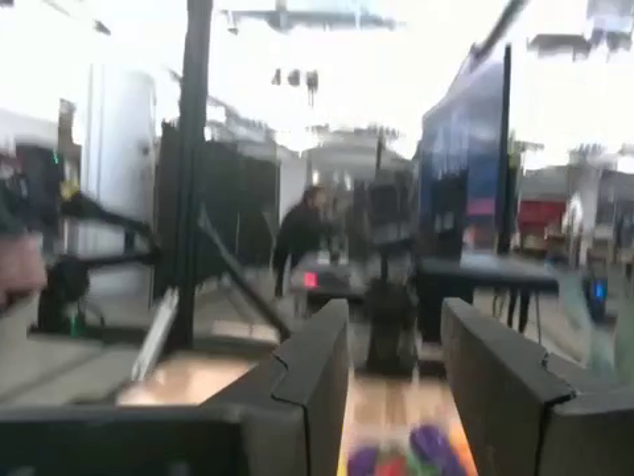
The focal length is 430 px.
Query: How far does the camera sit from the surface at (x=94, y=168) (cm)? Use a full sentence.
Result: From where the picture was taken, the surface at (x=94, y=168) is about 400.9 cm away.
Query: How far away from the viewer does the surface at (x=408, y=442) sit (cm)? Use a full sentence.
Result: From the lens, the surface at (x=408, y=442) is about 41.9 cm away.
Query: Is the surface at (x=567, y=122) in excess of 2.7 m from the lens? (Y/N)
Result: Y
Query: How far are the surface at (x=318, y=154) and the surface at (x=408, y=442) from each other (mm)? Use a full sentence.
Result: The vector from the surface at (x=318, y=154) to the surface at (x=408, y=442) has a length of 3866 mm.
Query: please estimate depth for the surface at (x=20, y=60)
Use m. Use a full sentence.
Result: The camera sees the surface at (x=20, y=60) at a depth of 3.738 m.
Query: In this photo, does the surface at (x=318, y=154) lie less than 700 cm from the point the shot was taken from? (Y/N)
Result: Y
